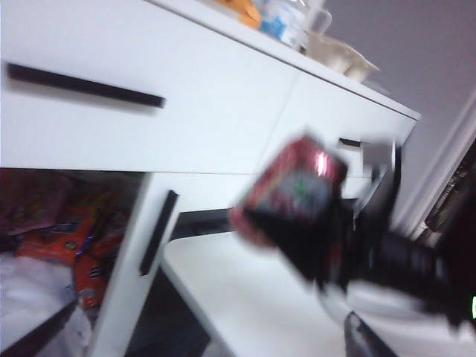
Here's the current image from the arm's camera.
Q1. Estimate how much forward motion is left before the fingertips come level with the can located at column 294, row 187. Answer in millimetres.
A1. Roughly 170 mm.

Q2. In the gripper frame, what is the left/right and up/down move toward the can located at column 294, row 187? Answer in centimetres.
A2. To center the can located at column 294, row 187 on the tool axis, the gripper moves 4.8 cm to the right and 5.7 cm down.

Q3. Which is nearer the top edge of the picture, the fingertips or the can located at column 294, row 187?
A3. The can located at column 294, row 187 is closer to the top edge than the fingertips.

